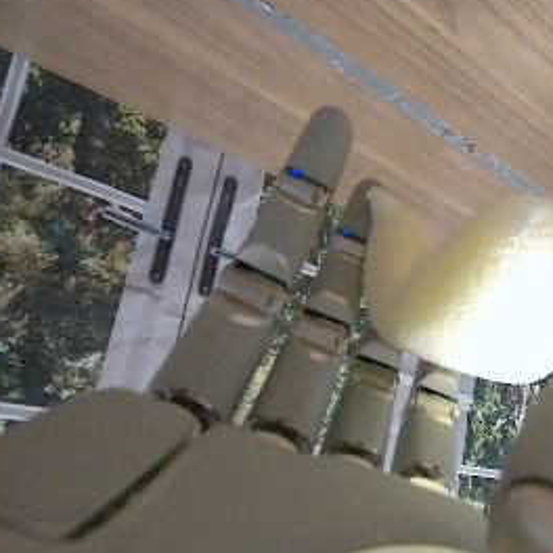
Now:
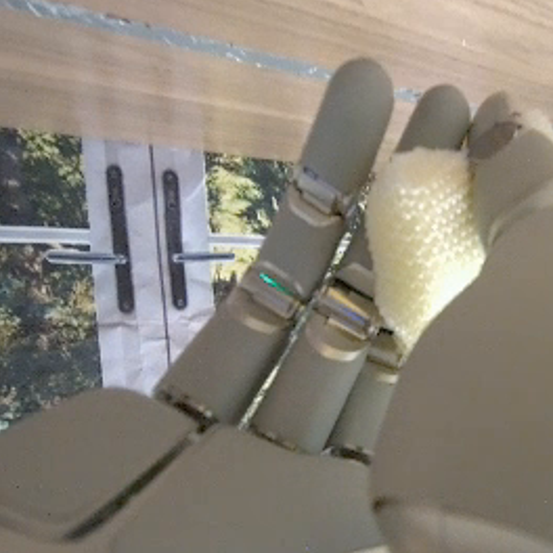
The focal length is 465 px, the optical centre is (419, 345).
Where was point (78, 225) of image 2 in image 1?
[139, 195]
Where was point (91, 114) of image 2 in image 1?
[187, 99]
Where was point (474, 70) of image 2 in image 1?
[522, 128]
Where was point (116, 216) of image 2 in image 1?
[174, 199]
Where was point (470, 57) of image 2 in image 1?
[523, 113]
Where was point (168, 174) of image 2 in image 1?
[230, 180]
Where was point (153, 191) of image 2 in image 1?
[213, 189]
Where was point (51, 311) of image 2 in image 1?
[88, 259]
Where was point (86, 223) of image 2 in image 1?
[147, 195]
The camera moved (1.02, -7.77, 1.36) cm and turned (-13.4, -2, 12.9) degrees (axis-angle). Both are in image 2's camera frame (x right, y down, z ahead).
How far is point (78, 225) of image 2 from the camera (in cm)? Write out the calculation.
In image 1: (139, 195)
Lens distortion: small, but non-square pixels can throw off triangulation
Estimated depth ≈ 41.6 cm
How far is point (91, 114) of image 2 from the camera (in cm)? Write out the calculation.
In image 1: (187, 99)
Lens distortion: small, but non-square pixels can throw off triangulation
Estimated depth ≈ 34.9 cm
